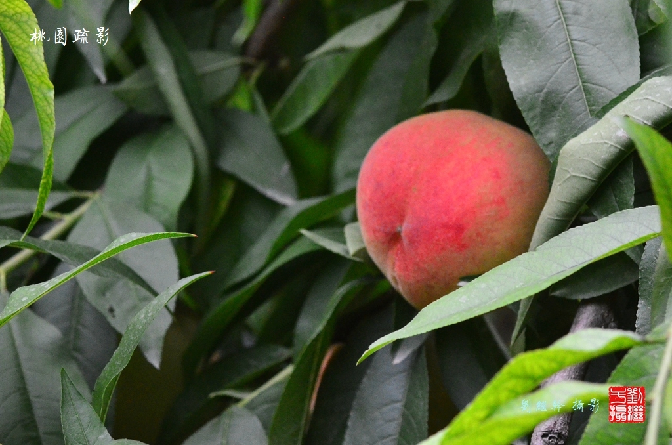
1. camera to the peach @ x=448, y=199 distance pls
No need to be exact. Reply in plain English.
Approximately 368 mm.
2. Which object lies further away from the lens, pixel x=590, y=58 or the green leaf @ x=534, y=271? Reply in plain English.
I'd go with pixel x=590, y=58.
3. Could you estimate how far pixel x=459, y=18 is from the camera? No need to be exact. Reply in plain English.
Close to 432 mm.
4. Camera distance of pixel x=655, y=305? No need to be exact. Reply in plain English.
Somewhere near 312 mm.
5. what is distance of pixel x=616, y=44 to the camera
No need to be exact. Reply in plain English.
Around 351 mm.
